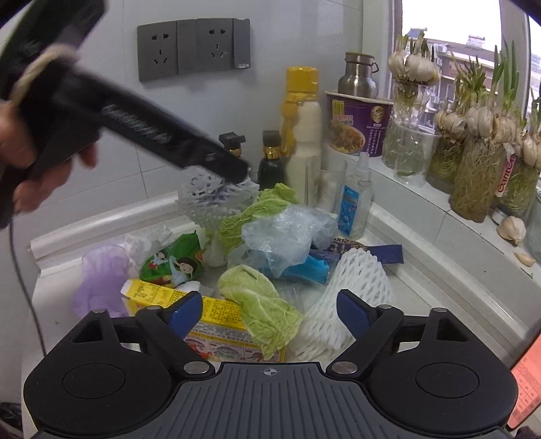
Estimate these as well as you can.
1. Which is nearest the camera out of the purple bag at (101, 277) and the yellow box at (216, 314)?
yellow box
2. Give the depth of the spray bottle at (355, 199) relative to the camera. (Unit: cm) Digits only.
34.6
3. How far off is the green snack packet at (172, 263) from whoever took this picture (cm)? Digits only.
27.9
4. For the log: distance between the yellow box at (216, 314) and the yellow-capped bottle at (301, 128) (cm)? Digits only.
28.5
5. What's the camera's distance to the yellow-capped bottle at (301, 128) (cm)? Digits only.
35.2
